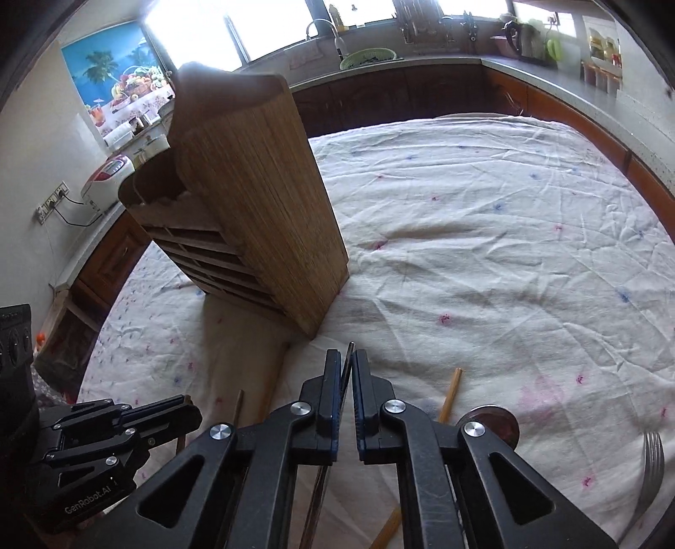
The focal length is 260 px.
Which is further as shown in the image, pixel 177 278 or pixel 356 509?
pixel 177 278

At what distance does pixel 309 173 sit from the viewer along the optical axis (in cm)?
12.7

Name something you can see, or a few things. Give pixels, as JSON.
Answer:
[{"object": "thin dark utensil", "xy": [347, 372]}]

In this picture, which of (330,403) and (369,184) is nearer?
(330,403)

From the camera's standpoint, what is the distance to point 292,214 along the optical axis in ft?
0.411

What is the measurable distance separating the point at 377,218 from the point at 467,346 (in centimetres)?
13.3

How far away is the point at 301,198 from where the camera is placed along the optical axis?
0.127m

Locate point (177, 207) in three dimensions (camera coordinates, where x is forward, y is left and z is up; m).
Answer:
(0.099, 0.077, 0.038)

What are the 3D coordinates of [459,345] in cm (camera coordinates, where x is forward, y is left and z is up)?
(13.6, -6.6, -3.1)

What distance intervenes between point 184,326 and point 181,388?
64 mm

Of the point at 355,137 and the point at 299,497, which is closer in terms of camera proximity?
the point at 299,497

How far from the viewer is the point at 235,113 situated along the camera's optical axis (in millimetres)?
79

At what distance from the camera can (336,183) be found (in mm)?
276

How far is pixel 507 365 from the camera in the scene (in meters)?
0.118

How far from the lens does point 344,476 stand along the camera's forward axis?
0.363 ft

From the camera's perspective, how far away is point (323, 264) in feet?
0.526

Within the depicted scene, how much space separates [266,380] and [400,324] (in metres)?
0.093

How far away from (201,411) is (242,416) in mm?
40
